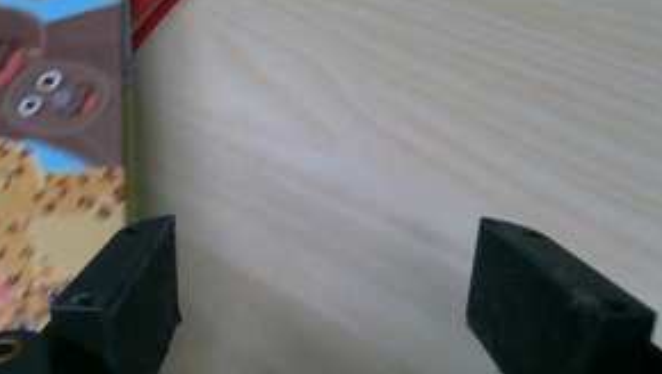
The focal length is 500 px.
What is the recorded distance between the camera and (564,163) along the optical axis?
0.153 metres

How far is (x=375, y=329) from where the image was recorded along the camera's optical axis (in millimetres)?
126

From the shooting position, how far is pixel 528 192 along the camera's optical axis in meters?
0.148

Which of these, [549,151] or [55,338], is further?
[549,151]

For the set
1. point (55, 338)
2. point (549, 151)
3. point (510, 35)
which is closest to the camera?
point (55, 338)

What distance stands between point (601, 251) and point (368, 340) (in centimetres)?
6.7

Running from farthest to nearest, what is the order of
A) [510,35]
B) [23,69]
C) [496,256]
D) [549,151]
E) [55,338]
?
[510,35], [549,151], [23,69], [496,256], [55,338]

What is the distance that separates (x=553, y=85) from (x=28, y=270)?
6.30 inches

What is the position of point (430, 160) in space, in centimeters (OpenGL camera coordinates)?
(2.9, 0.8, -15.3)

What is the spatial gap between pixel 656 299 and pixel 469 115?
70 mm

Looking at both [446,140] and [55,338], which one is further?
[446,140]

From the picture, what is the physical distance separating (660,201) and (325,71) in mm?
105

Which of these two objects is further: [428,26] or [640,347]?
[428,26]

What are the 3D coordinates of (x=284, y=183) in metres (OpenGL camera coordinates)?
(-0.014, 0.001, -0.148)

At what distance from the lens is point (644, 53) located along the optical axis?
0.176m

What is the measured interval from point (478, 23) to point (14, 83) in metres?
0.150

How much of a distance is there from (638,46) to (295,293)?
0.462 ft

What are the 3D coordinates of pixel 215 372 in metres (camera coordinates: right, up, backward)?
(-0.028, -0.046, -0.118)

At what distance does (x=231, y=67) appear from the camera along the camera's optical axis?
0.173 meters

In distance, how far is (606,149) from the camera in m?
0.156

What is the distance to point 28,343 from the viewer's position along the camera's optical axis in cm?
5.9

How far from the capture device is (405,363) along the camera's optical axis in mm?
122

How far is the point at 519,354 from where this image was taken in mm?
84
